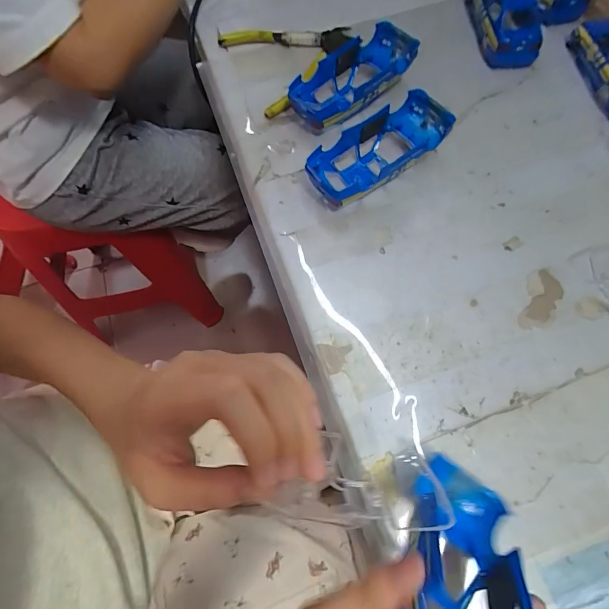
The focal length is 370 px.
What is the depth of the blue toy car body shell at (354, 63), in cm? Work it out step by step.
Edge pixels: (298, 114), (409, 34)
Actual size ~ 13.3 cm
Size in pixels = sqrt((409 - 298)**2 + (114 - 34)**2) = 137 px
Depth = focal length * actual size / size in pixels = 370 * 13.3 / 137 = 35.9 cm
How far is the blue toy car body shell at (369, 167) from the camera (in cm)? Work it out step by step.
Edge pixels: (315, 187), (444, 107)
Actual size ~ 13.5 cm
Size in pixels = sqrt((444 - 315)**2 + (187 - 107)**2) = 152 px
Depth = focal length * actual size / size in pixels = 370 * 13.5 / 152 = 32.9 cm
